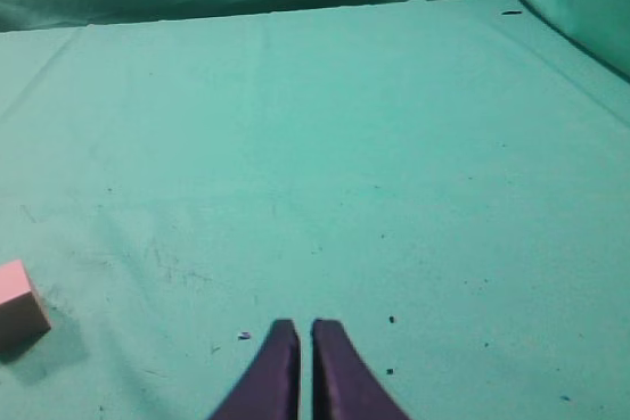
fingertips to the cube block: 0.216 m
